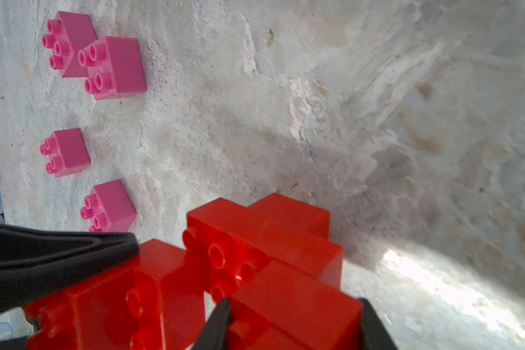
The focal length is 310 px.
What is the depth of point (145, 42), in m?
0.189
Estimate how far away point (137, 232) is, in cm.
23.6
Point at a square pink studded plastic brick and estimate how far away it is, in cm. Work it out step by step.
Location: (110, 58)
Endpoints: (88, 72), (141, 61)
Span in the image = √((141 - 88)² + (72 - 61)²) = 54 px
Physical span ≈ 3.2 cm
Distance from the camera = focal length · physical span / span in the image = 310 · 3.2 / 54 = 18.4 cm
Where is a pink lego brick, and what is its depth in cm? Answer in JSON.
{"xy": [65, 149], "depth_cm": 25.4}
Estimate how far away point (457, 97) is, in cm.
9.7
